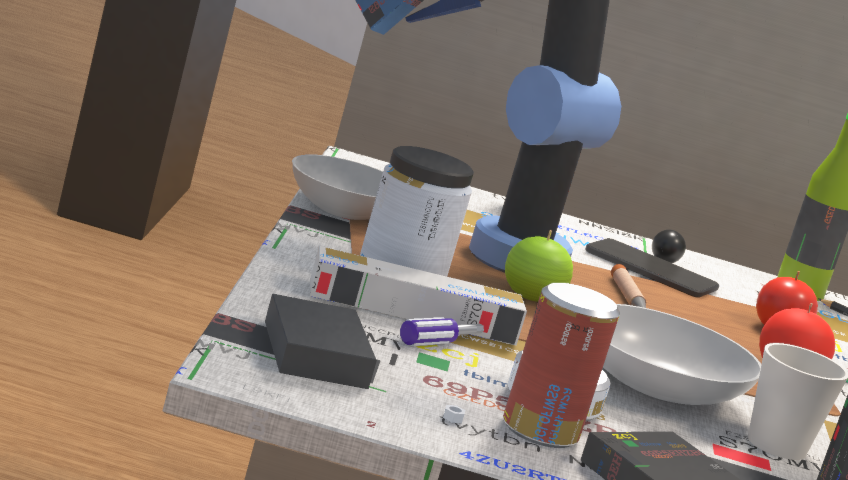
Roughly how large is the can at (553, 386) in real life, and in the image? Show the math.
Actual size ≈ 13.2 cm
Opposite edges: (535, 443), (585, 288)
Size in pixels = √((585 - 535)² + (443 - 288)²) = 163 px
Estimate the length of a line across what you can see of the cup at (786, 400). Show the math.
Actual size ≈ 6.5 cm
Opposite edges: (756, 390), (827, 414)
Size in pixels = √((827 - 756)² + (414 - 390)²) = 75 px
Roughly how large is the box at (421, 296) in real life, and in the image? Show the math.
Actual size ≈ 20.1 cm
Opposite edges: (312, 270), (523, 321)
Size in pixels = √((523 - 312)² + (321 - 270)²) = 217 px
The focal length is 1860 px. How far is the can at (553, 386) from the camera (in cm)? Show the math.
Distance from the camera = focal length · actual size / size in pixels = 1860 · 13.2 / 163 = 150.6 cm
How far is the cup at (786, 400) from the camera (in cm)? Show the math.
Distance from the camera = focal length · actual size / size in pixels = 1860 · 6.5 / 75 = 161.2 cm
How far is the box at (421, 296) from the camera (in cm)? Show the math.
Distance from the camera = focal length · actual size / size in pixels = 1860 · 20.1 / 217 = 172.3 cm
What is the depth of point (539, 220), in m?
1.94
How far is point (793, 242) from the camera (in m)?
2.19
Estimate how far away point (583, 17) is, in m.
1.90
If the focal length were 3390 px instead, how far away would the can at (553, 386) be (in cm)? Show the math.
Distance from the camera = focal length · actual size / size in pixels = 3390 · 13.2 / 163 = 274.5 cm
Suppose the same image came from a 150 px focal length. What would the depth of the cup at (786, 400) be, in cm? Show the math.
Distance from the camera = focal length · actual size / size in pixels = 150 · 6.5 / 75 = 13.0 cm
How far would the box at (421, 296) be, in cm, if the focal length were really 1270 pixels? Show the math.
Distance from the camera = focal length · actual size / size in pixels = 1270 · 20.1 / 217 = 117.6 cm
